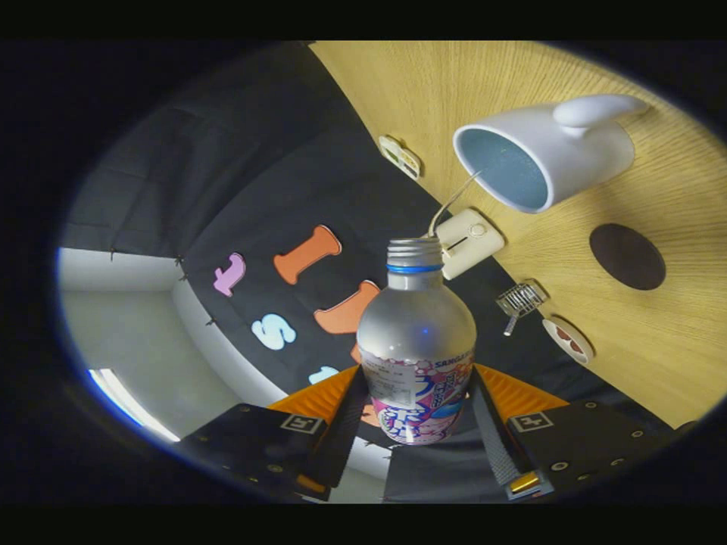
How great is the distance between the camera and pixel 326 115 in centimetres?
75.2

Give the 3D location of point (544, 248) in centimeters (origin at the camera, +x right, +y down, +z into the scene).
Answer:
(26.9, -4.6, 29.9)

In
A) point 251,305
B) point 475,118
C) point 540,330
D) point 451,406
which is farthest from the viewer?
point 251,305

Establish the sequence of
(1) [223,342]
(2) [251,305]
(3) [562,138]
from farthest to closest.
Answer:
(1) [223,342] → (2) [251,305] → (3) [562,138]

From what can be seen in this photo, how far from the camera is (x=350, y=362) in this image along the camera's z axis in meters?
0.934

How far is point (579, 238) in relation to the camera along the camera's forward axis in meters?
0.194

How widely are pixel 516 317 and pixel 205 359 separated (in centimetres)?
211.4

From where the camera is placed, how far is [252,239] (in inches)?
35.95

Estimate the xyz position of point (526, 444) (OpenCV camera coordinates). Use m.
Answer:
(0.047, 0.062, 0.045)

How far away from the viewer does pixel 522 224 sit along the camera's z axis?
0.315 m

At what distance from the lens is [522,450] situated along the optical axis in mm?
45

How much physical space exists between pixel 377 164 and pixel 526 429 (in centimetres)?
86.5

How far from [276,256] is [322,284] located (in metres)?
0.224

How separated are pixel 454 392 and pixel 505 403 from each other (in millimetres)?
30

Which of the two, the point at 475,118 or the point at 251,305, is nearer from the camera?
the point at 475,118

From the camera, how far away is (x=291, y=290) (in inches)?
36.28

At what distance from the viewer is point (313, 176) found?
32.22 inches

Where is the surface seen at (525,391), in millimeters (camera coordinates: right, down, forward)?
(73, 65, 85)

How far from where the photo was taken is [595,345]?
1.011 feet

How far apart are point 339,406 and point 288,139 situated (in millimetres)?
989

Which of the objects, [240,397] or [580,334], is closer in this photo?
[580,334]

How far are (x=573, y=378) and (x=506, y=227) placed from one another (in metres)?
0.931

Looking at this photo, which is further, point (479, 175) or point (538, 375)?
point (538, 375)
